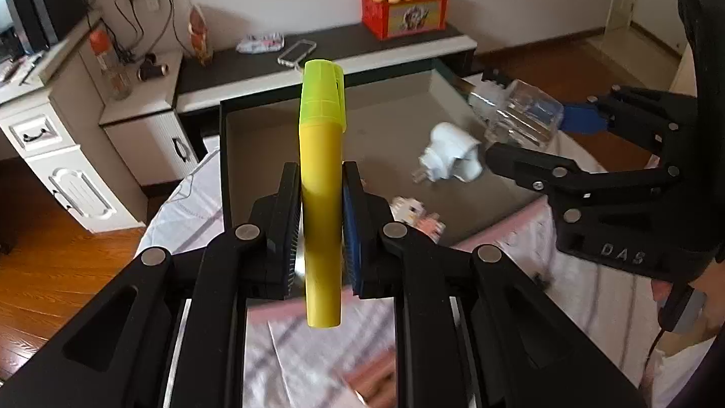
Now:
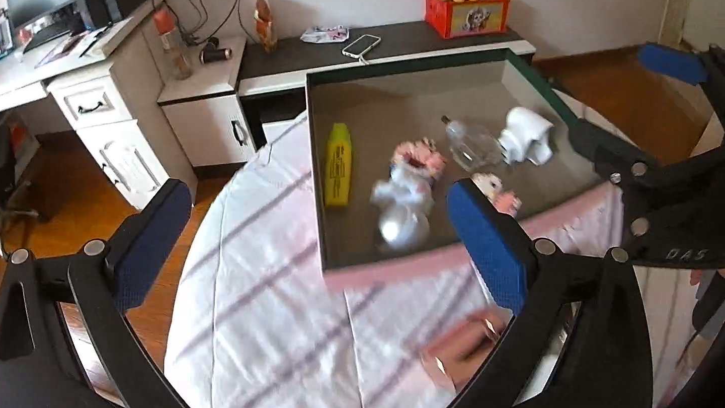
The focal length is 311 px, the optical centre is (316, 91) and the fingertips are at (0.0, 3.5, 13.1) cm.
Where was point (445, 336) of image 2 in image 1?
[371, 365]
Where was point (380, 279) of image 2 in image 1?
[302, 310]
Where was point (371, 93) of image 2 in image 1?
[289, 115]
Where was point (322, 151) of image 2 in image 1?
[238, 181]
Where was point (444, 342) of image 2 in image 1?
[370, 370]
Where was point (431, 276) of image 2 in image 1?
[354, 304]
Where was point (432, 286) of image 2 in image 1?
[355, 314]
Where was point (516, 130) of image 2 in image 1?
[439, 148]
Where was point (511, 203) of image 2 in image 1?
[434, 228]
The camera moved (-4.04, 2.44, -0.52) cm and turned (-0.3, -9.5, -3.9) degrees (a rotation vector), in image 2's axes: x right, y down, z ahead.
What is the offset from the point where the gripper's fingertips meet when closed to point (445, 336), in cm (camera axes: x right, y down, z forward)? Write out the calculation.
In image 1: (371, 365)
Lens distortion: too large to triangulate
Depth ≈ 15.7 cm
Right of the camera ≈ 9.3 cm
Down from the camera ≈ 17.7 cm
From the fingertips = (right, down, depth) - fingertips = (9.3, 17.7, 15.7) - (0.0, 3.5, 13.1) = (9.3, 14.2, 2.6) cm
Between the fingers? no
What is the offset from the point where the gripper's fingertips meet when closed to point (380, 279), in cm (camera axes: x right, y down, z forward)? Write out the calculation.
In image 1: (302, 310)
Lens distortion: too large to triangulate
Depth ≈ 19.5 cm
Right of the camera ≈ 4.7 cm
Down from the camera ≈ 13.8 cm
From the fingertips = (right, down, depth) - fingertips = (4.7, 13.8, 19.5) - (0.0, 3.5, 13.1) = (4.7, 10.3, 6.4) cm
Between the fingers? no
